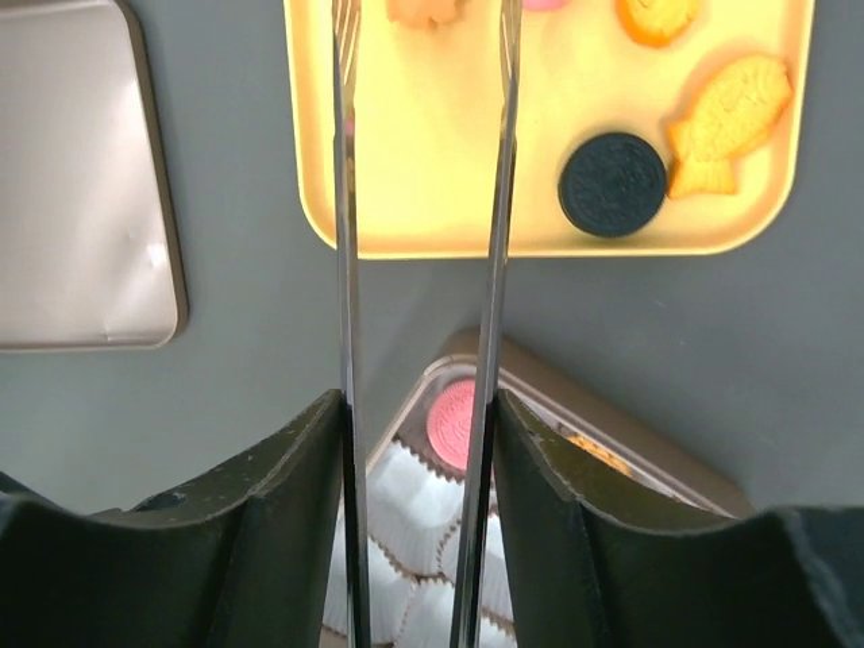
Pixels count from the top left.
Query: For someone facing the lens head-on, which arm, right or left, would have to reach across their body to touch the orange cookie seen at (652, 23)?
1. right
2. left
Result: 1
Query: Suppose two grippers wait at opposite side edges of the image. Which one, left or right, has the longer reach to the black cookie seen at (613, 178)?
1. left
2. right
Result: 1
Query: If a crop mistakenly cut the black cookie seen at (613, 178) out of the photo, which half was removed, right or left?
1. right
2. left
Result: 1
